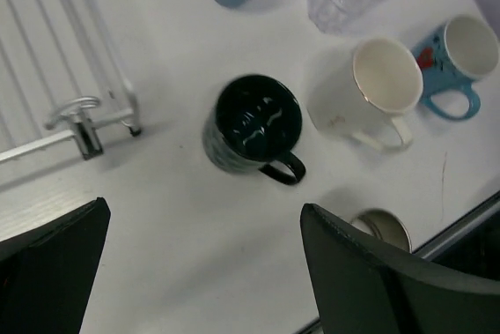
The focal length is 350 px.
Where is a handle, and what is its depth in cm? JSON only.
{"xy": [287, 159], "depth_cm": 34.3}
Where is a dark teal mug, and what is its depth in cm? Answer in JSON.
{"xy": [254, 122], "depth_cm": 39.9}
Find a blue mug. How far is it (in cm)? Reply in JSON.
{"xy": [461, 53], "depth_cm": 42.6}
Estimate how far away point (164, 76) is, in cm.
40.4
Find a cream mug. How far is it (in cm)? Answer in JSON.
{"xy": [378, 86], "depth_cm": 38.1}
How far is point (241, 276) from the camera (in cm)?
38.1
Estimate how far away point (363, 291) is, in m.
0.09
